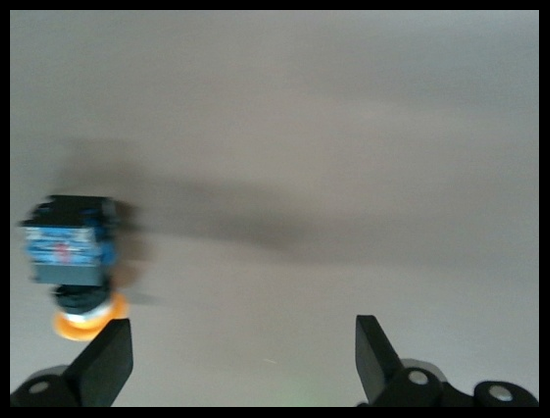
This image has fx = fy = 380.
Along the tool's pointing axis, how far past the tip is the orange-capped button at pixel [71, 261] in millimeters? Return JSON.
{"value_mm": 29}
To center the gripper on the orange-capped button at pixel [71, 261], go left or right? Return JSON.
{"value": "left"}
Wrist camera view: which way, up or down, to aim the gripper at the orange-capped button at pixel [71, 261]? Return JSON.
{"value": "up"}
